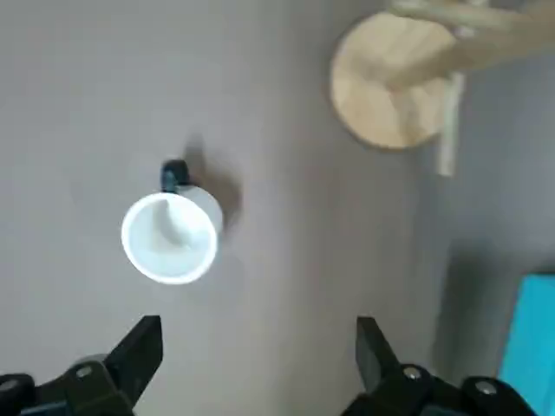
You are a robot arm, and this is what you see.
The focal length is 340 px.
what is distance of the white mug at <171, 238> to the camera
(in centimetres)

The distance between the lens and the white mug at <171, 238> is 39.6 centimetres.

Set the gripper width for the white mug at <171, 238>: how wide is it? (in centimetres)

The true width of the white mug at <171, 238> is 9.5 centimetres.

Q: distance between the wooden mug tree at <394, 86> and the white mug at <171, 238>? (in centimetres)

distance from the wooden mug tree at <394, 86> to the white mug at <171, 238> is roughly 30.8 centimetres

